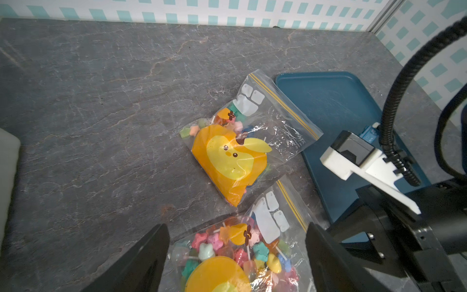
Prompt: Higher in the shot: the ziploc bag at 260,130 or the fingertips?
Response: the ziploc bag at 260,130

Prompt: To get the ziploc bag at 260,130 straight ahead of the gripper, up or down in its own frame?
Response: down

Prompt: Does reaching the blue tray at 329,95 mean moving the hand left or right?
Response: right

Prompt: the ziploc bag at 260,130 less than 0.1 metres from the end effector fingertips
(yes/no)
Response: no

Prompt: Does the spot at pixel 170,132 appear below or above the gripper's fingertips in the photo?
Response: above

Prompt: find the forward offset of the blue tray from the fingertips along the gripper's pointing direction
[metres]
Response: 0.370 metres

